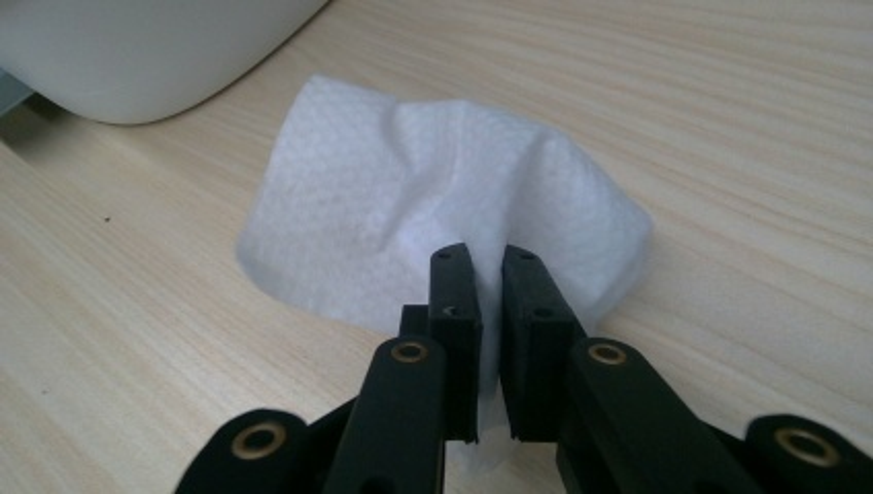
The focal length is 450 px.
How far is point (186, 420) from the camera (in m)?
0.127
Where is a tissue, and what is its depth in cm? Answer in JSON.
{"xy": [433, 223], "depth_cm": 11.0}
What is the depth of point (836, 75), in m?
0.141
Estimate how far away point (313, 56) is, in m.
0.179
